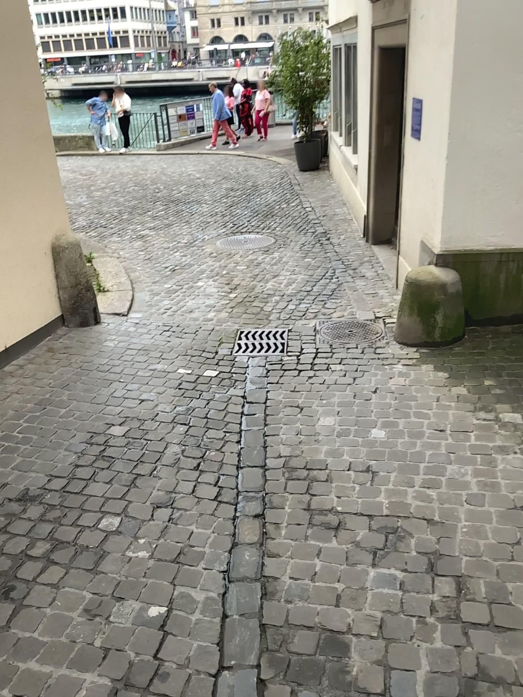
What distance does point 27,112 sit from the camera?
391 centimetres

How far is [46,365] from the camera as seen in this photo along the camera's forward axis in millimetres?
3972

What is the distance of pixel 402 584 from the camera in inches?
81.8

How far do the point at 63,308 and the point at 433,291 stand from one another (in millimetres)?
2674

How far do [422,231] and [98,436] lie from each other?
2859 mm

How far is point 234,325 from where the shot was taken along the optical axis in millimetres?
4670

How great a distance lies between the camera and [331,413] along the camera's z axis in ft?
10.8

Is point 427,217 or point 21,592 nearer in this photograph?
point 21,592

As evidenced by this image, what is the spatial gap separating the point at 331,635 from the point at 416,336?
8.22 feet

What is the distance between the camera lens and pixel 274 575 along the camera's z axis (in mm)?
2189

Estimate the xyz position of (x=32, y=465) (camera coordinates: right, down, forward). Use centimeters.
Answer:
(-108, 55, 287)

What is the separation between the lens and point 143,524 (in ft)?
8.09

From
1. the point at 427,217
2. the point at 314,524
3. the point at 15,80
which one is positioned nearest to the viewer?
the point at 314,524

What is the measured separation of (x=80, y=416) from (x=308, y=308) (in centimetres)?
226

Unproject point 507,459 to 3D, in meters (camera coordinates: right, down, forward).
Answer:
(1.11, 0.50, 2.73)

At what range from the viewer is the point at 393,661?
1.80 m

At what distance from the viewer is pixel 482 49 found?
3525 mm

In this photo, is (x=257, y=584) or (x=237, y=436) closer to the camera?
(x=257, y=584)

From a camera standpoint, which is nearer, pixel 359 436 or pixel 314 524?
pixel 314 524

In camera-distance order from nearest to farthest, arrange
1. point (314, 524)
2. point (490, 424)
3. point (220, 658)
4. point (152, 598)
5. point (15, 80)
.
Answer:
point (220, 658), point (152, 598), point (314, 524), point (490, 424), point (15, 80)

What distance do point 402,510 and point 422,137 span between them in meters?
3.05

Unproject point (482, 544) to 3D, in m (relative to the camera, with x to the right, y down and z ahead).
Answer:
(0.81, 0.72, 2.23)

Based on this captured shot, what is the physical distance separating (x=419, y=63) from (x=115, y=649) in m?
4.26
